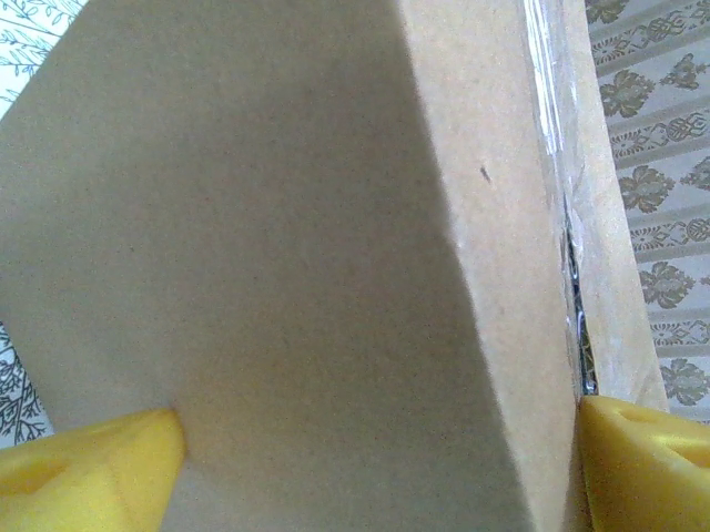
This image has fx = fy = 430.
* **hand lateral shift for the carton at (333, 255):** Left 0.005m.
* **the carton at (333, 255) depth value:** 0.057m.
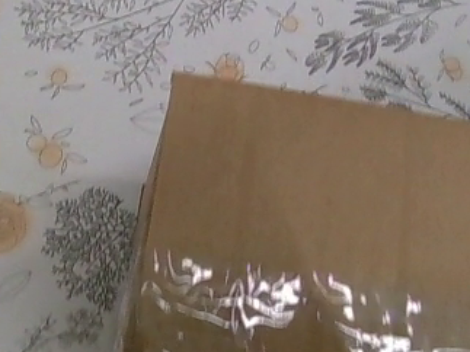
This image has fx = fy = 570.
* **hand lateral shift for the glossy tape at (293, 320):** Right 0.023m.
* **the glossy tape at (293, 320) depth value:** 0.126m.
